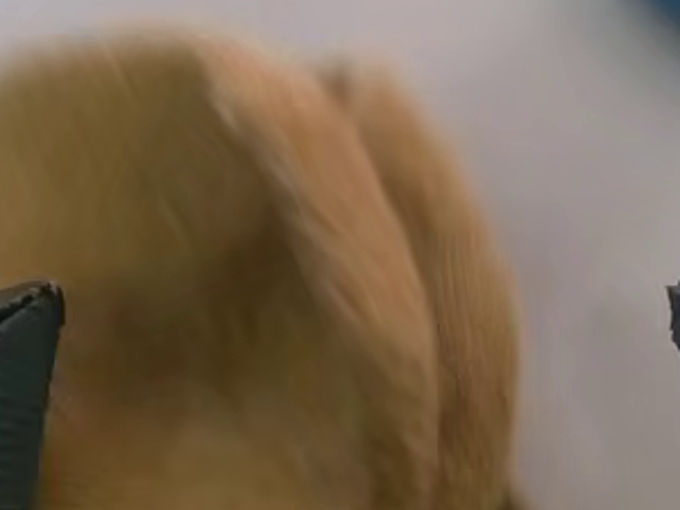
[request] From the camera, how far is the spot at (150, 411)? Answer in centimeters. Round it.
[reply] 10 centimetres
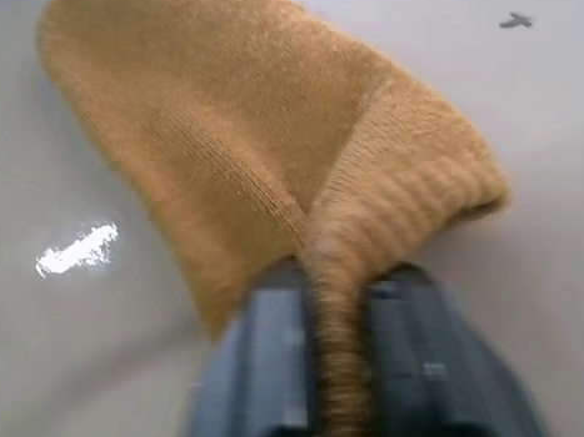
[request] From the camera, how far is the spot at (238, 152)? Answer in centimeters. Round it.
[reply] 11 centimetres
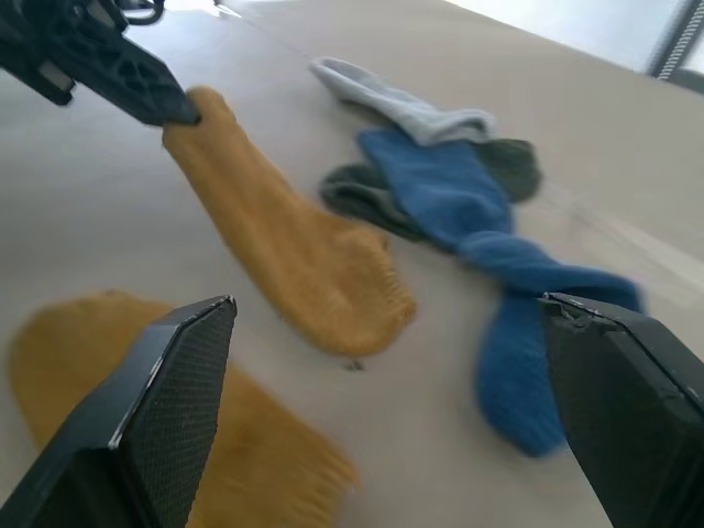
[request] From the camera, how far is the spot at (190, 375)? Answer in centimeters. Round it.
[reply] 8 centimetres
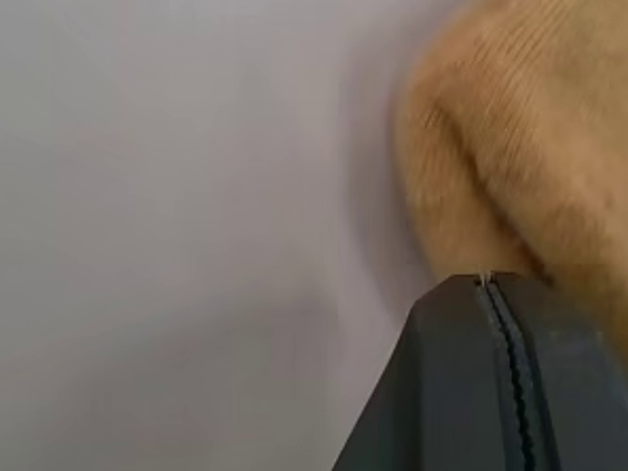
[request] From the camera, how far is the spot at (297, 208)? Answer in centimeters. Round it.
[reply] 11 centimetres
